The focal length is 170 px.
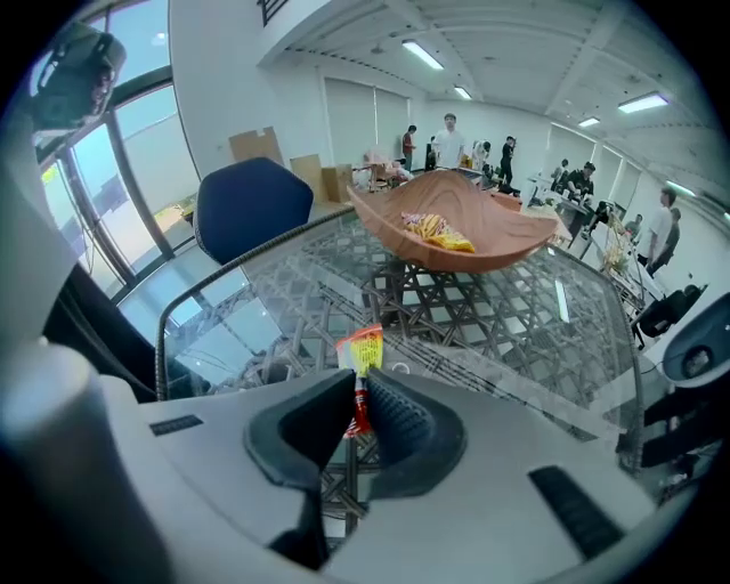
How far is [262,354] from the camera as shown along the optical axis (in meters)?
0.161

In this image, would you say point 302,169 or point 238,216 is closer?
point 238,216

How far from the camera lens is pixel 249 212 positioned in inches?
20.74

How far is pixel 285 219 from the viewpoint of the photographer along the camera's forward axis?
64.4cm

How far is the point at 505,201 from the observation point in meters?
0.942

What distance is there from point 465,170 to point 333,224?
1.629m

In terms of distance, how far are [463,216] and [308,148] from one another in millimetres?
3546

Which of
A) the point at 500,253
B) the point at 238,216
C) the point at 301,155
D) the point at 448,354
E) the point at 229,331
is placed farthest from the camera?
the point at 301,155

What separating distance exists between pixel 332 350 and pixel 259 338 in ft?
0.292

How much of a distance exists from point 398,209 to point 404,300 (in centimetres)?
16.6

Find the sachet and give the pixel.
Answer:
(363, 355)

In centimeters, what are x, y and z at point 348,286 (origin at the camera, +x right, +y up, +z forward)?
(-2.0, 0.0, 22.8)

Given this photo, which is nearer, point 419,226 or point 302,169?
point 419,226

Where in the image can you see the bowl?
(501,246)

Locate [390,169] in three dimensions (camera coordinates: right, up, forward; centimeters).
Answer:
(61.0, 261.4, 337.5)

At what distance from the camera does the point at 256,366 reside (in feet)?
0.494

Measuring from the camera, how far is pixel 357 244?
30.4 centimetres

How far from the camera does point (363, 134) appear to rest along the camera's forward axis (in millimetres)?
3221

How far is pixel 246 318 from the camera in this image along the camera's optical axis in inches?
7.69
